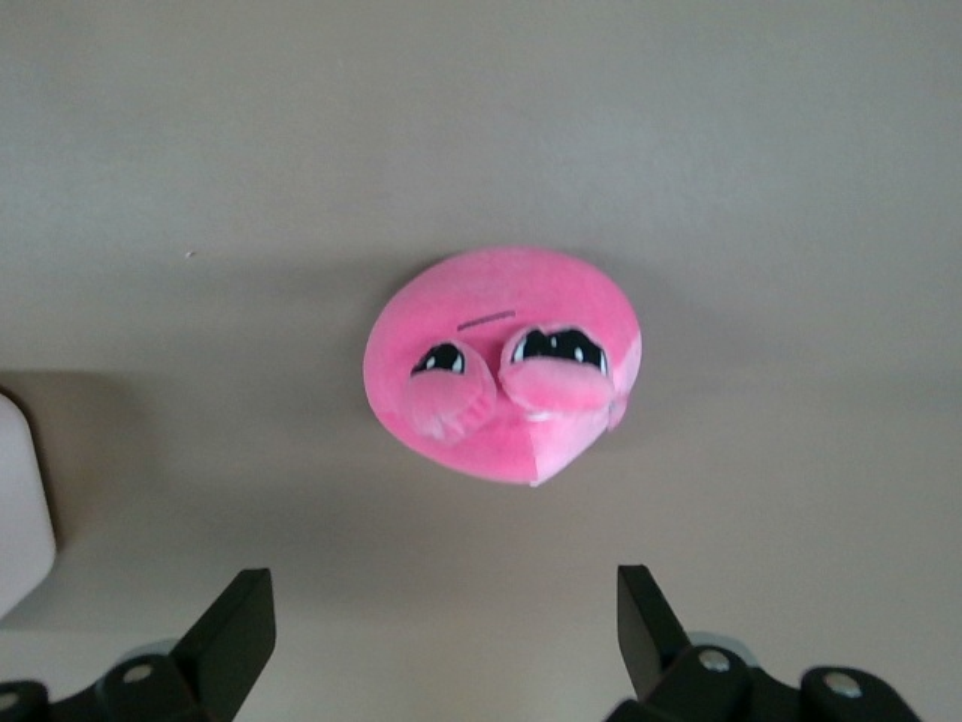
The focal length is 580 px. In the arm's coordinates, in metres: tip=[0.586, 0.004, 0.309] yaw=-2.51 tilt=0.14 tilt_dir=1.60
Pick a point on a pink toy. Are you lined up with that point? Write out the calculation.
Pink toy: pixel (502, 360)
Where the gripper would land: (479, 430)
Error right in the image: about 0.010 m
Error up in the image: about 0.029 m
Image right, in the arm's axes = (cos(yaw), sin(yaw)) = (cos(-2.51), sin(-2.51)) = (-0.807, -0.590)
Image up, in the arm's axes = (-sin(yaw), cos(yaw)) = (0.590, -0.807)
Move = error right * image right + error up * image up = 0.010 * (-0.807, -0.590) + 0.029 * (0.590, -0.807) = (0.009, -0.029) m
Target = tip + move = (0.586, 0.004) + (0.009, -0.029) = (0.595, -0.025) m
Distance to move = sqrt(0.009^2 + (-0.029)^2) = 0.030 m
Lined up (within 0.02 m)? 0.030 >= 0.02, so no
